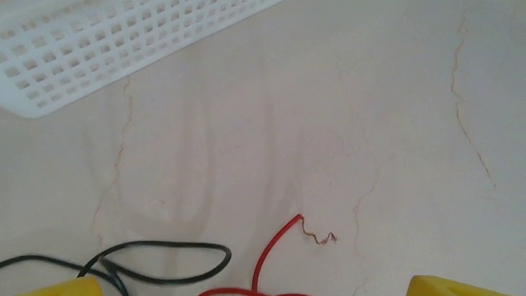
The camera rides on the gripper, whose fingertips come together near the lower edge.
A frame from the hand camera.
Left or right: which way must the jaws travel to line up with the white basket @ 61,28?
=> Left.
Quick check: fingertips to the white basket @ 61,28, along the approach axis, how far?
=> Approx. 12.1 centimeters.
